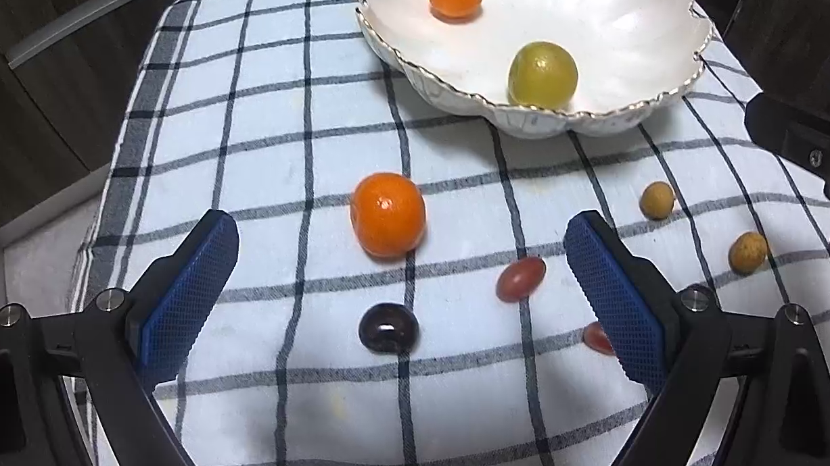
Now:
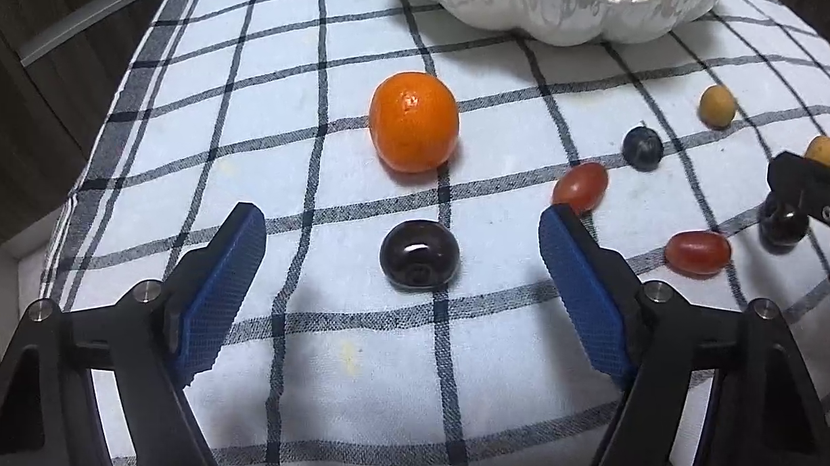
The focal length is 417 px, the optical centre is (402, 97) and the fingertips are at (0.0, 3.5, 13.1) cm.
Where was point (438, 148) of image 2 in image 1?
[407, 241]
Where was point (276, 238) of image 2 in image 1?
[274, 304]
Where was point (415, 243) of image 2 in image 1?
[386, 324]
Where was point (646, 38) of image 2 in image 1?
[605, 134]
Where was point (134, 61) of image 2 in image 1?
[131, 109]
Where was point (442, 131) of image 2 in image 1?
[410, 229]
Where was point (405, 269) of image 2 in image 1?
[377, 342]
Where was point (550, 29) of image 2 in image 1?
[515, 129]
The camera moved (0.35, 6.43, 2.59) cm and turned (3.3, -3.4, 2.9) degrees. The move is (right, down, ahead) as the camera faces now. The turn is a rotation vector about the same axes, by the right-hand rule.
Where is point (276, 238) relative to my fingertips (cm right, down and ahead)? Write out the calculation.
Match in image 1: (274, 304)
Lens distortion: too large to triangulate
Depth ≈ 16.8 cm
Right of the camera ≈ -5.5 cm
Down from the camera ≈ 6.1 cm
Offset = (right, down, depth) - fingertips = (-5.5, 6.1, 16.8) - (0.0, 3.5, 13.1) = (-5.5, 2.6, 3.7) cm
Between the fingers? no
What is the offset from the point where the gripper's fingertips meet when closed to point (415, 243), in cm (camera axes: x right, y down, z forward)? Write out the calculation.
Match in image 1: (386, 324)
Lens distortion: too large to triangulate
Depth ≈ 14.0 cm
Right of the camera ≈ 0.5 cm
Down from the camera ≈ 5.1 cm
Offset = (right, down, depth) - fingertips = (0.5, 5.1, 14.0) - (0.0, 3.5, 13.1) = (0.5, 1.6, 0.9) cm
Between the fingers? no
